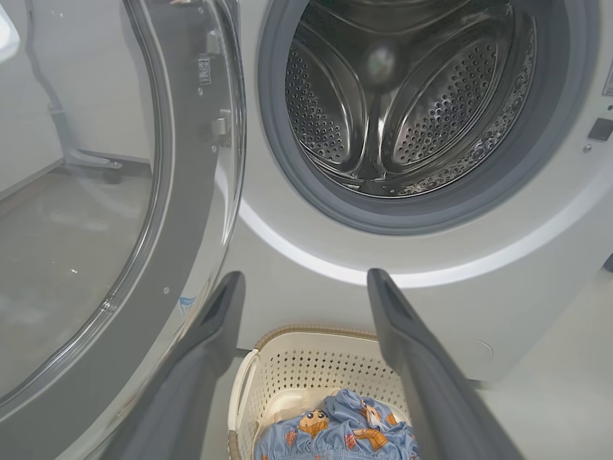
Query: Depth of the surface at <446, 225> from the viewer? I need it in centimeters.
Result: 34.3 centimeters
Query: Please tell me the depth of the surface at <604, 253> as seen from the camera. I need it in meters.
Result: 0.336 meters
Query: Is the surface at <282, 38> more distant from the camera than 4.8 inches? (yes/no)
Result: yes
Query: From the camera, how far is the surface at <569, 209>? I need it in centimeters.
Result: 32.1 centimeters
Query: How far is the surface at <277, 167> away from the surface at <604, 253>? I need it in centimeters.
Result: 36.3 centimeters
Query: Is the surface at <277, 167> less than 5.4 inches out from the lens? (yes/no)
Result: no
